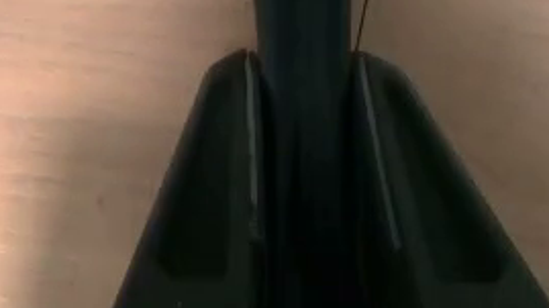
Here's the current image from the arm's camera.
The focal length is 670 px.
Query: Tell me the distance from the viewpoint to the point at (72,13).
Result: roughly 150 mm
Query: Give me the depth of the point at (231,31).
Result: roughly 147 mm
Query: Find the depth of the point at (458,3).
Result: roughly 147 mm
Query: What is the distance between the camera and the point at (519,45)?
Result: roughly 145 mm
Query: Estimate how far from the lens the point at (392,13) is.
Result: roughly 147 mm
Query: If I'm looking through this camera, how far away is the point at (464,105)?
Result: roughly 143 mm
Query: Tell me the distance between the camera and the point at (188,27).
Result: roughly 148 mm
